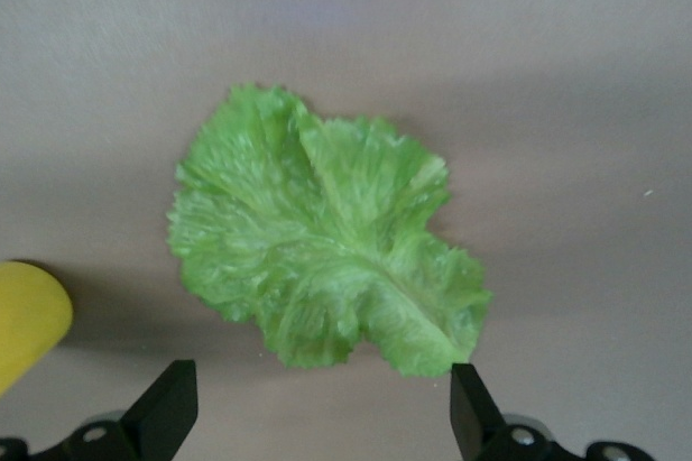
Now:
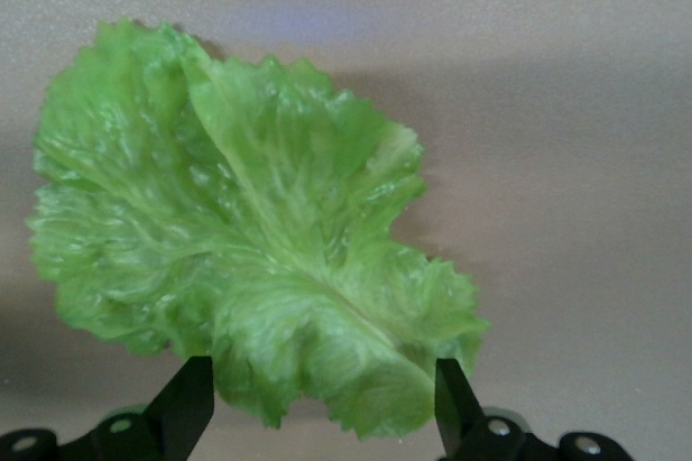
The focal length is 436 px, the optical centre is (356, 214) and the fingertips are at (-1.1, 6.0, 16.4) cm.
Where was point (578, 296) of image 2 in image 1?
[561, 267]
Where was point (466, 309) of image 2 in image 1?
[475, 283]
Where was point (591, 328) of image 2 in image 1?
[572, 290]
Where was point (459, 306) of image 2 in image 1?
[471, 282]
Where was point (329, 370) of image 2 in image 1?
[381, 323]
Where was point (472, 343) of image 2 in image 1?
[480, 312]
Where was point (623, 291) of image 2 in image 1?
[594, 262]
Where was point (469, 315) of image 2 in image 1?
[478, 288]
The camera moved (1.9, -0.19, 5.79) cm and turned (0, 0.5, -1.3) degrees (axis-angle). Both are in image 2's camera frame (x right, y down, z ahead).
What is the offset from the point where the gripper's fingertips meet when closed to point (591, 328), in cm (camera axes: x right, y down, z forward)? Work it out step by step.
In image 1: (572, 290)
Lens distortion: small
Corrected for the turn = (572, 290) rotated by (0, -0.5, 1.3) degrees = (566, 294)
Disparity in y = 294 − 328 = -34 px
Pixels from centre = 294 − 214 = 80 px
Depth = (focal length × move down − pixels from centre × move ahead) ÷ disparity = (436 × (-0.19) − 80 × 5.79) ÷ (-34) = (-82.84 − 463.2) ÷ (-34) = -546.04 ÷ (-34) = 16.1 cm
Right of the camera = (x − centre x) × depth ÷ focal length = (591 − 356) × 16.1 ÷ 436 = 8.7 cm
Down from the camera = (y − centre y) × depth ÷ focal length = (328 − 214) × 16.1 ÷ 436 = 4.2 cm
From the fingertips = (right, down, depth) − fingertips = (8.7, 4.2, 16.1) − (-1.1, 6.0, 16.4) = (9.8, -1.8, -0.3) cm
Between the fingers? no
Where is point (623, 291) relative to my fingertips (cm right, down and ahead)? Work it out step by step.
In image 1: (594, 262)
Lens distortion: small
Corrected for the turn = (594, 262) rotated by (0, -0.5, 1.3) degrees = (588, 267)
Disparity in x = 588 − 623 = -35 px
Pixels from centre = 588 − 356 = 232 px
Depth = (focal length × move right − pixels from centre × move ahead) ÷ disparity = (436 × 1.9 − 232 × 5.79) ÷ (-35) = (828.4 − 1343.28) ÷ (-35) = -514.88 ÷ (-35) = 14.7 cm
Right of the camera ≈ 9.2 cm
Down from the camera ≈ 2.6 cm
From the fingertips = (right, down, depth) − fingertips = (9.2, 2.6, 14.7) − (-1.1, 6.0, 16.4) = (10.3, -3.4, -1.7) cm
Between the fingers? no
